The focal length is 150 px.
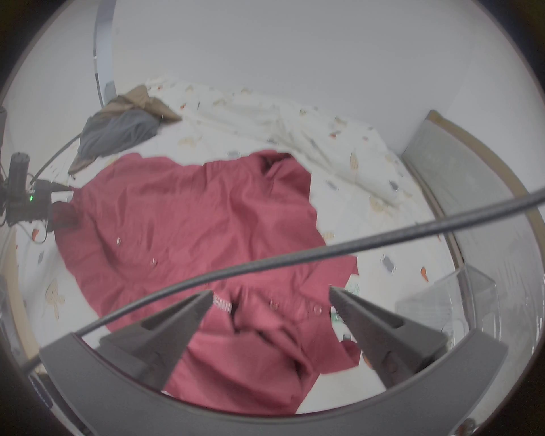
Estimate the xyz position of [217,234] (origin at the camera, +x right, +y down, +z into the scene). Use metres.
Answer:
(-0.089, 0.026, 0.232)

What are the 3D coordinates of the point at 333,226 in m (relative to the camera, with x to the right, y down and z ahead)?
(0.129, 0.016, 0.291)

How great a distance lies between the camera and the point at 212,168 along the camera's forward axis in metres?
0.288

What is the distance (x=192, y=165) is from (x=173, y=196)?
0.075 m

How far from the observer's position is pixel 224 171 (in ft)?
0.957

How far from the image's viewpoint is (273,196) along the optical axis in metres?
0.268

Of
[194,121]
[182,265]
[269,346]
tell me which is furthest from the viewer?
[194,121]

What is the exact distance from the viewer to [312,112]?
630 millimetres

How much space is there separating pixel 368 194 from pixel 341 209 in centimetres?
14.7

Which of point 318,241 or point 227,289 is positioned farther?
point 318,241

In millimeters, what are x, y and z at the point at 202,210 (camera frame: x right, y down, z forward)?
(-127, -14, 255)

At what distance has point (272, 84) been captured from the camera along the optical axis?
0.695m

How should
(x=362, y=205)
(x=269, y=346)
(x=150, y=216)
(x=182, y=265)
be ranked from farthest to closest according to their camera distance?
(x=362, y=205)
(x=150, y=216)
(x=182, y=265)
(x=269, y=346)

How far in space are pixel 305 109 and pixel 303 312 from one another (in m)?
0.802

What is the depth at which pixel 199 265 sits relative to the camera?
0.195 metres

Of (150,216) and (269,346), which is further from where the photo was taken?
(150,216)

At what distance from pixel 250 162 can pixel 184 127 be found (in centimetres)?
41.8

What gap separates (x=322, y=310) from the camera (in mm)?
171

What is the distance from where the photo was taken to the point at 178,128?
0.454 metres

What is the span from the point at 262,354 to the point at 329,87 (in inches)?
43.02

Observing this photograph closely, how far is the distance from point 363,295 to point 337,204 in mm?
206

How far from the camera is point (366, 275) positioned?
9.17 inches
